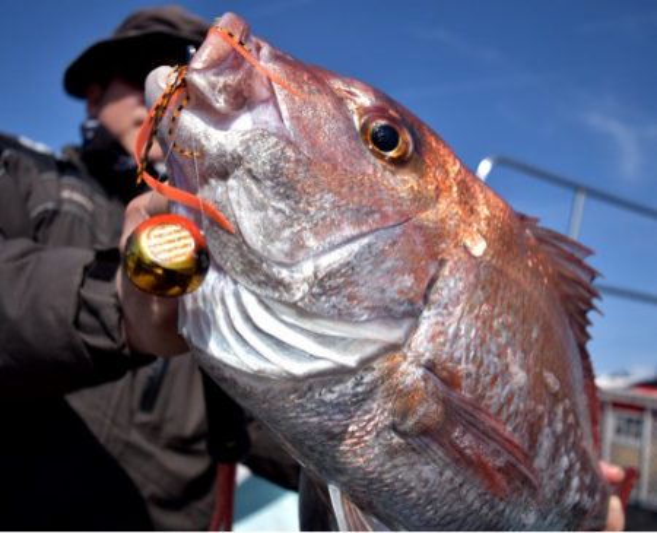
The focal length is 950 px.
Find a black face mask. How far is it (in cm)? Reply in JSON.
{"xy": [108, 161], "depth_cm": 156.9}
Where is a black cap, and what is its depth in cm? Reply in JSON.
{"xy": [137, 47], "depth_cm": 158.4}
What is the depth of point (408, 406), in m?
0.838
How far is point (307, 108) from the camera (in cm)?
82.3
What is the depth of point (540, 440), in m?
0.959
